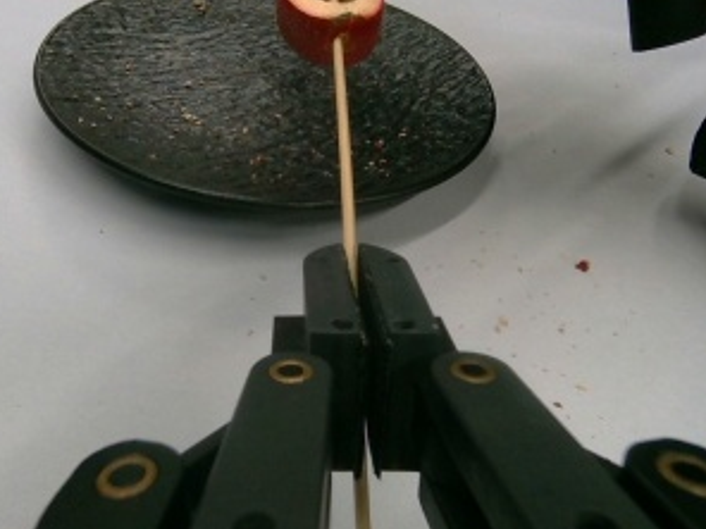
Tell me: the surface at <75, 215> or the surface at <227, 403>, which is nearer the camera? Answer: surface at <227, 403>
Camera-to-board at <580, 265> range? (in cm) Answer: 21.2
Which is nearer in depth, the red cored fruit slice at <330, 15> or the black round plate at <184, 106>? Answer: red cored fruit slice
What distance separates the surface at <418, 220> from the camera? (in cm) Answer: 21.4
